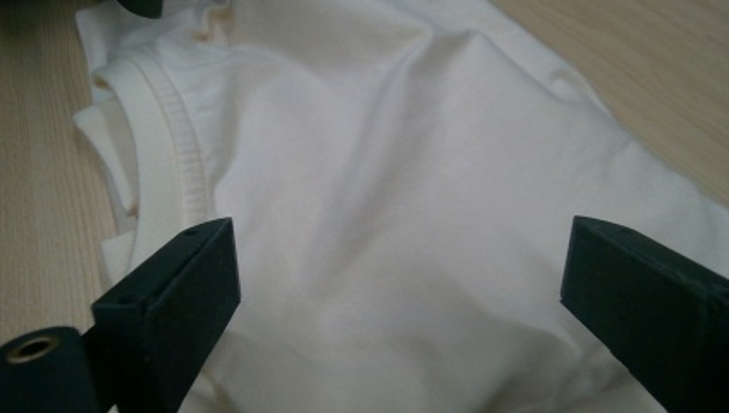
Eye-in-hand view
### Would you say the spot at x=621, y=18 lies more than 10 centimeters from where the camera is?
yes

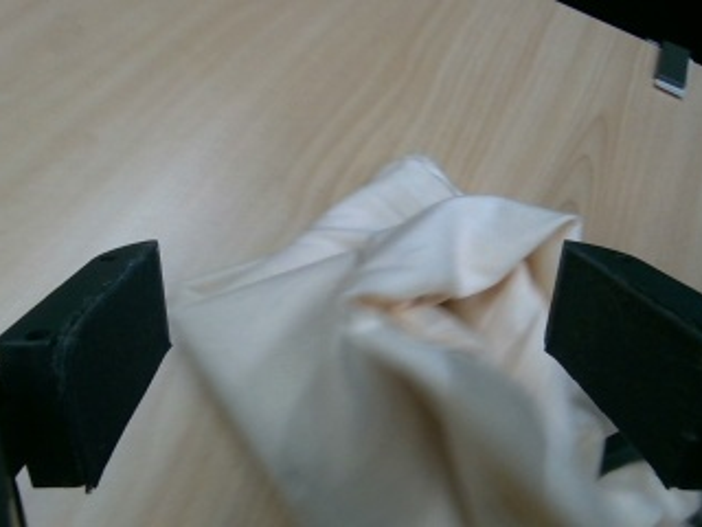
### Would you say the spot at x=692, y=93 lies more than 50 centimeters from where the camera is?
no

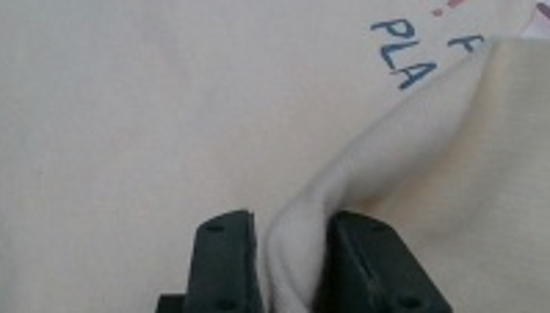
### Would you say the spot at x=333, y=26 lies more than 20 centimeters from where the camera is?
no

